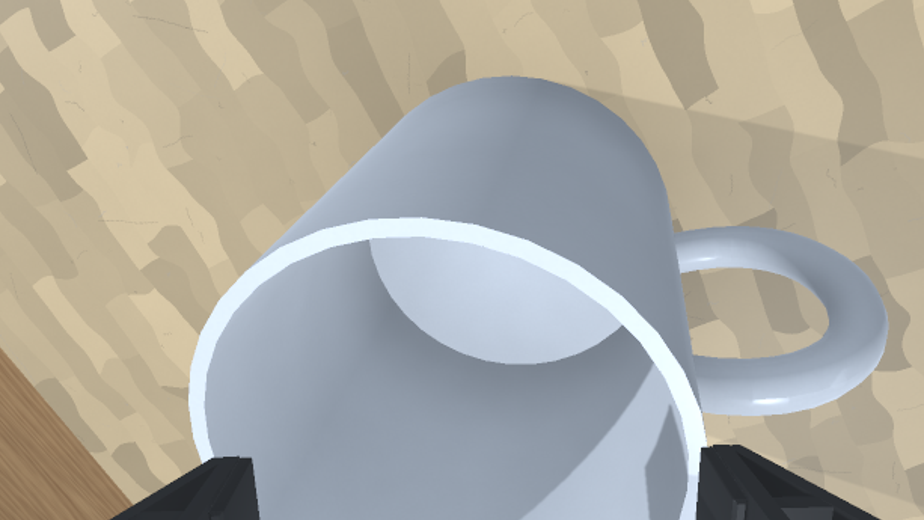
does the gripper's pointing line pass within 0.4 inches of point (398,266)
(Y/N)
N
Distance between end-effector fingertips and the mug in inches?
4 inches
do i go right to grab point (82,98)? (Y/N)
N
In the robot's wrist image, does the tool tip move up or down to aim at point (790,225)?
up
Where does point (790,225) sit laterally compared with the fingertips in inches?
right 3 inches
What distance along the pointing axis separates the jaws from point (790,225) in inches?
4 inches
